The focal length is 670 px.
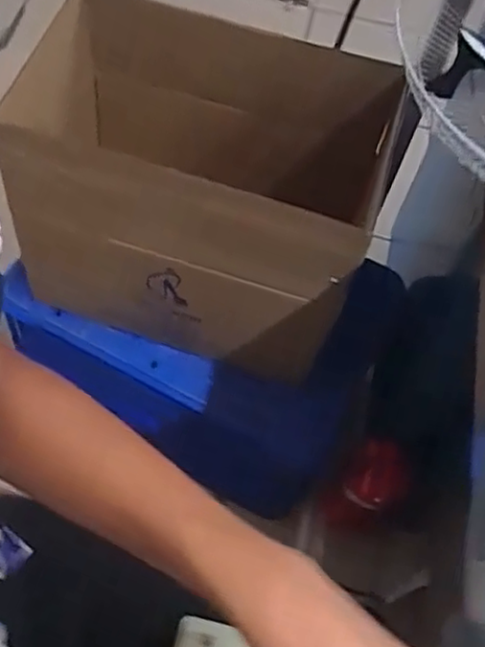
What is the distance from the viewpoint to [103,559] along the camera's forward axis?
52.0 cm

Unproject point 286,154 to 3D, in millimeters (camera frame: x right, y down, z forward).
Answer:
(65, -259, 1040)

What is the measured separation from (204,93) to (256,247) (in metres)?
0.343

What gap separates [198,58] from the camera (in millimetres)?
965

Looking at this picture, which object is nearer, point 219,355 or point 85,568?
point 85,568

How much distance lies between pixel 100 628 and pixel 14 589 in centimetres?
8.1

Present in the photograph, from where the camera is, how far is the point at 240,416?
1.013 meters

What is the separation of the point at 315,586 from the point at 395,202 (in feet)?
4.055

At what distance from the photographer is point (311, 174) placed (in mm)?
1054

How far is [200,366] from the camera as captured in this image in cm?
101.3

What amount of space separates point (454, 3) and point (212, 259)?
14.45 inches

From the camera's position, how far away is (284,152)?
3.402 feet

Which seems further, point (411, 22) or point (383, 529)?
point (383, 529)

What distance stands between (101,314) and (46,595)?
54.5cm

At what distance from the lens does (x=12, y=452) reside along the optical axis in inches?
15.13

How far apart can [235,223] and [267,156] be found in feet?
1.109

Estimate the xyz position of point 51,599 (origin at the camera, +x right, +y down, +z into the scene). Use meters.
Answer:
(-0.145, 0.209, 0.489)

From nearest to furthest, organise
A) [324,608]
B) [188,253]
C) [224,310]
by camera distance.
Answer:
[324,608]
[188,253]
[224,310]

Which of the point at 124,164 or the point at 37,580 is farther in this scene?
the point at 124,164

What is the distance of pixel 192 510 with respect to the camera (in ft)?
1.156

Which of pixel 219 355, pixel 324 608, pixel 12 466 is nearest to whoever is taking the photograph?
pixel 324 608

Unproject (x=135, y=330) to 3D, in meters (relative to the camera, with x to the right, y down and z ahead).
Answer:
(-0.162, 0.010, 0.996)

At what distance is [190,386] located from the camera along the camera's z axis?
1008mm
